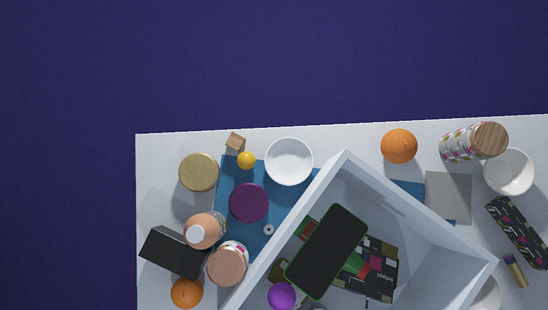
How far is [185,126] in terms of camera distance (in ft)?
5.46

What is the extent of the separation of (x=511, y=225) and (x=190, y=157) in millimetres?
680

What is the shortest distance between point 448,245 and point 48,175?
1.58 meters

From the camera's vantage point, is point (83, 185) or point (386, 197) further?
point (83, 185)

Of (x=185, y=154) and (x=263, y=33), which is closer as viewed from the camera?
(x=185, y=154)

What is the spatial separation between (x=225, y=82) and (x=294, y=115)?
1.090 feet

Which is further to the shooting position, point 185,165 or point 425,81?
point 425,81

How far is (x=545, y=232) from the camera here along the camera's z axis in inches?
32.84

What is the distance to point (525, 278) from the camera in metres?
0.82

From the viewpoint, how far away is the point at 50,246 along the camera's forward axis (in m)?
1.61

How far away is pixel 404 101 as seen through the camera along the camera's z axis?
1.68 metres

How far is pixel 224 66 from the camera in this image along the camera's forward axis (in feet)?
5.56

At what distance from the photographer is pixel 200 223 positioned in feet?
2.23

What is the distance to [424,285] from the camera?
0.75m

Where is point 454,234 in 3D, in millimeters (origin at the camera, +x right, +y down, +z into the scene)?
(288, 126, 617)

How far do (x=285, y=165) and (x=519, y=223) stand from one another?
0.50 m

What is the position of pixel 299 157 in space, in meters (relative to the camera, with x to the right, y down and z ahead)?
(0.056, 0.005, 0.847)

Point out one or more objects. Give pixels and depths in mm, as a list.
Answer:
- jar (474, 143): 705 mm
- box (519, 232): 795 mm
- can (199, 172): 812 mm
